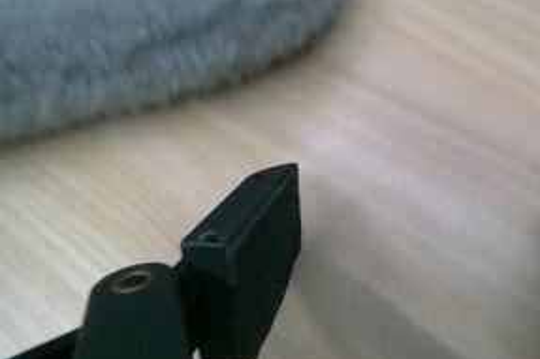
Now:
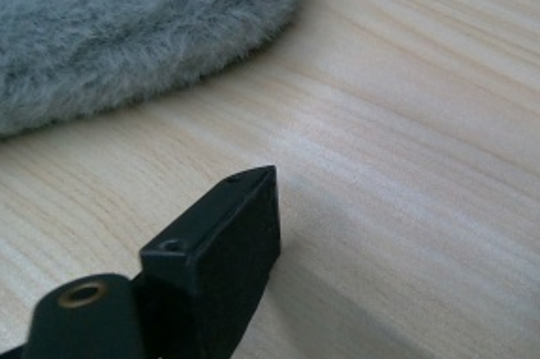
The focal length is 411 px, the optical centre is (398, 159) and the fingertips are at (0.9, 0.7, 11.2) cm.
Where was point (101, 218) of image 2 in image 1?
[147, 212]
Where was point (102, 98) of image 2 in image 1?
[150, 96]
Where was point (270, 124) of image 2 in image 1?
[306, 124]
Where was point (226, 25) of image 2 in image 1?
[275, 28]
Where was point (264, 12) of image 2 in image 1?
[310, 14]
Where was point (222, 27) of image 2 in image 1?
[271, 29]
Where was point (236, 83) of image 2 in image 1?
[276, 83]
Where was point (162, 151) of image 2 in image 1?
[205, 148]
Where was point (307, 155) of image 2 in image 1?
[338, 153]
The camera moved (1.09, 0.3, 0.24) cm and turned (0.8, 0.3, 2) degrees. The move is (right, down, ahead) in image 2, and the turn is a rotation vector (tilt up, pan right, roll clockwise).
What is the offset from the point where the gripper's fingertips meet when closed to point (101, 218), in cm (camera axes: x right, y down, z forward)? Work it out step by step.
Match in image 1: (147, 212)
Lens distortion: small
Corrected for the turn = (147, 212) rotated by (-0.8, -0.3, -2) degrees = (146, 227)
Shift in x = 146 − 101 = 45 px
Pixels from centre = 146 − 398 = -252 px
Depth = (focal length × move right − pixels from centre × move ahead) / shift = (411 × 1.09 − (-252) × 0.24) / 45 = (447.99 − (-60.48)) / 45 = 508.47 / 45 = 11.3 cm
Right of the camera = (x − centre x) × depth / focal length = (101 − 398) × 11.3 / 411 = -8.2 cm
Down from the camera = (y − centre y) × depth / focal length = (218 − 159) × 11.3 / 411 = 1.6 cm
Offset = (right, down, depth) − fingertips = (-8.2, 1.6, 11.3) − (0.9, 0.7, 11.2) = (-9.1, 0.9, 0.1) cm
If I closed now, would that point be between the fingertips? no
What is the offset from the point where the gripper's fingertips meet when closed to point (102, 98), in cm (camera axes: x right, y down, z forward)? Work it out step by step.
Match in image 1: (150, 96)
Lens distortion: small
Corrected for the turn = (150, 96) rotated by (-0.8, -0.3, -2) degrees = (146, 110)
Shift in x = 146 − 102 = 44 px
Pixels from centre = 146 − 398 = -252 px
Depth = (focal length × move right − pixels from centre × move ahead) / shift = (411 × 1.09 − (-252) × 0.24) / 44 = (447.99 − (-60.48)) / 44 = 508.47 / 44 = 11.6 cm
Right of the camera = (x − centre x) × depth / focal length = (102 − 398) × 11.6 / 411 = -8.4 cm
Down from the camera = (y − centre y) × depth / focal length = (98 − 159) × 11.6 / 411 = -1.7 cm
Offset = (right, down, depth) − fingertips = (-8.4, -1.7, 11.6) − (0.9, 0.7, 11.2) = (-9.3, -2.4, 0.4) cm
If I closed now, would that point be between the fingertips? no
